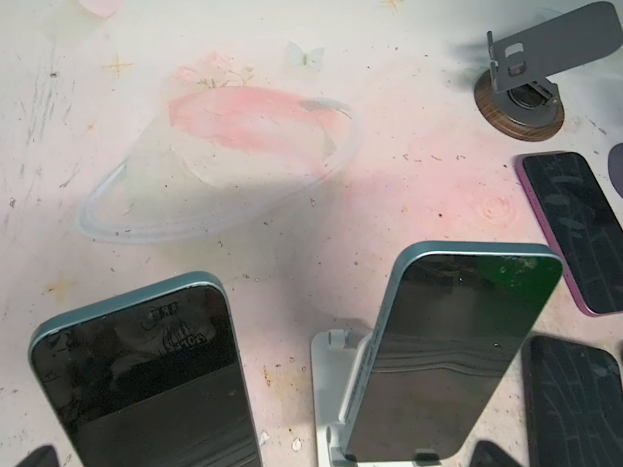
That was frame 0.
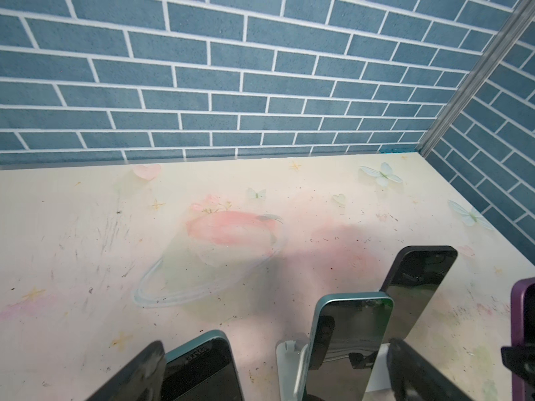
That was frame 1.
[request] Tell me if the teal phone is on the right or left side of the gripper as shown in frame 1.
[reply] right
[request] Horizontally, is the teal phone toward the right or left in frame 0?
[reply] left
